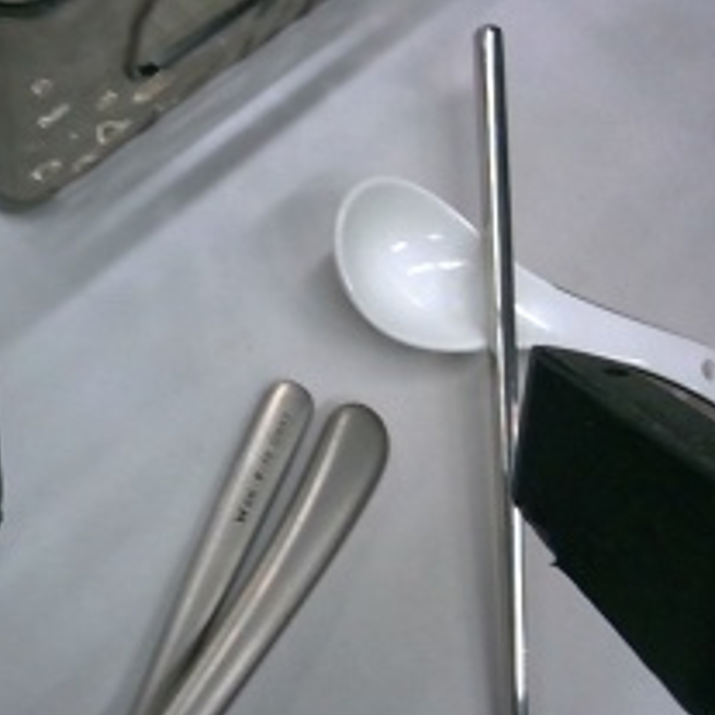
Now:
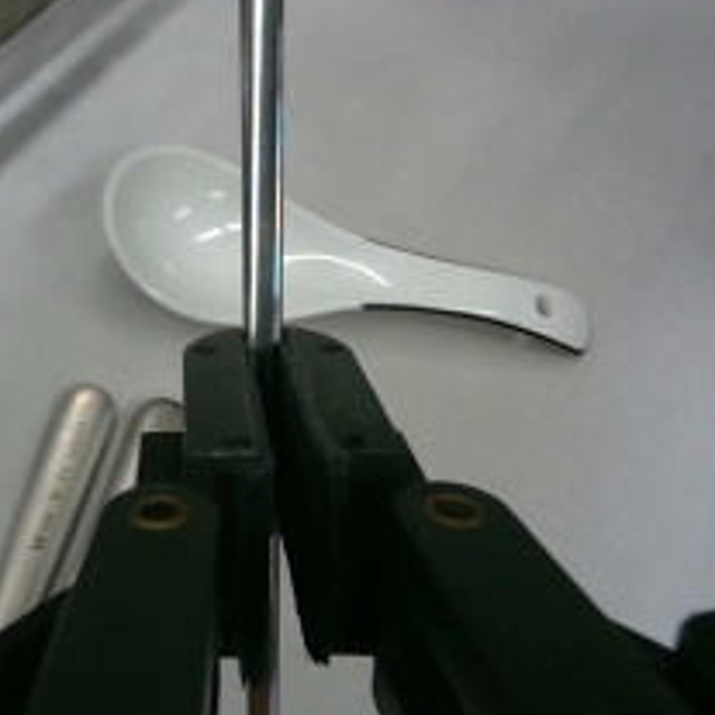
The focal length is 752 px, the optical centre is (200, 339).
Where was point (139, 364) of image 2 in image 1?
[335, 369]
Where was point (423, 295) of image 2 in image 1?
[600, 343]
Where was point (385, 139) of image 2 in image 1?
[569, 192]
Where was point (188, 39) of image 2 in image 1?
[399, 76]
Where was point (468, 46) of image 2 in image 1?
[653, 113]
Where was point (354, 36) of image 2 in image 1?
[549, 91]
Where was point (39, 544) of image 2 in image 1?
[241, 516]
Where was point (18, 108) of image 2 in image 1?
[246, 122]
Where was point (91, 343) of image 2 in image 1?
[294, 345]
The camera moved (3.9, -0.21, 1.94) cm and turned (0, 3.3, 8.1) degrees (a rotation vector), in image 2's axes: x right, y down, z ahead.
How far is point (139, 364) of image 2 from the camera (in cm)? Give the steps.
In image 1: (335, 369)
Lens distortion: small
Without the rotation = (335, 369) rotated by (0, -3.3, -8.1) degrees = (294, 353)
Disparity in x = 294 − 139 = 155 px
Pixels from centre = 294 − 200 = 94 px
Depth = (focal length × move right − pixels from centre × move ahead) / disparity = (752 × 3.9 − 94 × 1.94) / 155 = (2932.8 − 182.36) / 155 = 2750.44 / 155 = 17.7 cm
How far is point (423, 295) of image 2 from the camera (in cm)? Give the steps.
In image 1: (600, 343)
Lens distortion: small
Without the rotation = (600, 343) rotated by (0, -3.3, -8.1) degrees = (543, 291)
Disparity in x = 543 − 423 = 120 px
Pixels from centre = 543 − 200 = 343 px
Depth = (focal length × move right − pixels from centre × move ahead) / disparity = (752 × 3.9 − 343 × 1.94) / 120 = (2932.8 − 665.42) / 120 = 2267.38 / 120 = 18.9 cm
